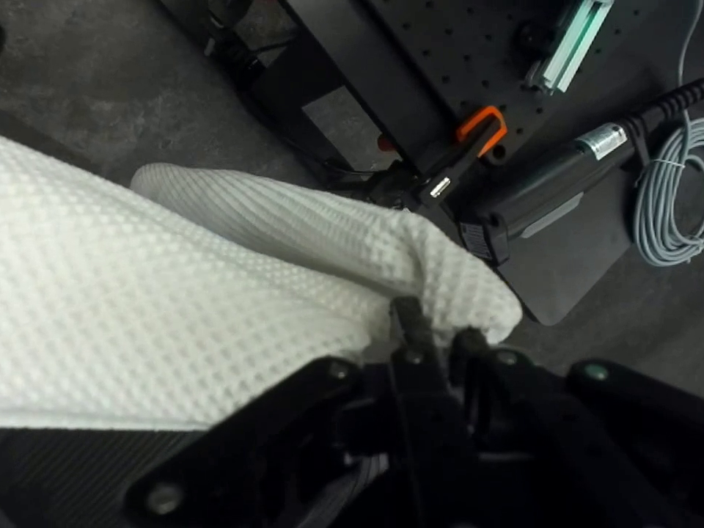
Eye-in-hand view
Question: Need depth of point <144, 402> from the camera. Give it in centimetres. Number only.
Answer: 14

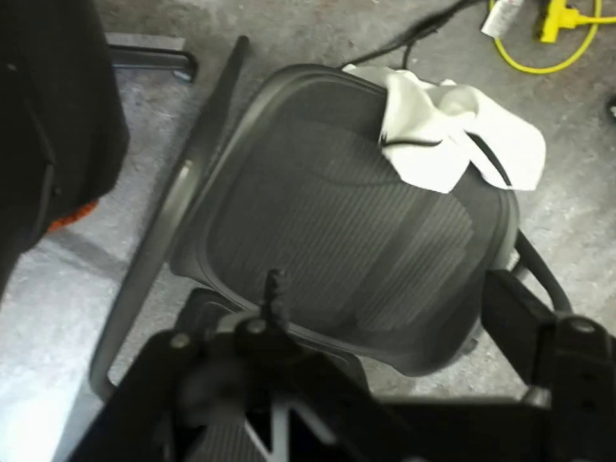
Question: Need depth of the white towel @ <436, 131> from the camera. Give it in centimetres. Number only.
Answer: 67

